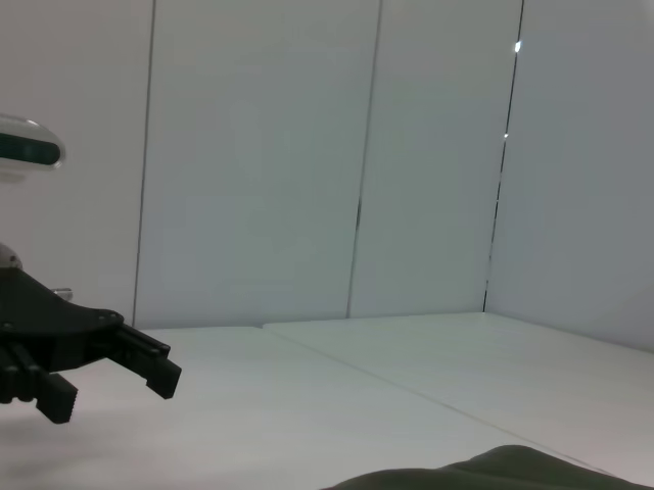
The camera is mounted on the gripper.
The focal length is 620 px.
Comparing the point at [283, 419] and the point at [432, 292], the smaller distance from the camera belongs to the point at [283, 419].
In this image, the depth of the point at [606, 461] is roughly 57.0 cm.
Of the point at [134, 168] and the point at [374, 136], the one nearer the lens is the point at [134, 168].
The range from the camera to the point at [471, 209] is 127.9 cm.
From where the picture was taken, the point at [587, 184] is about 117.9 cm away.
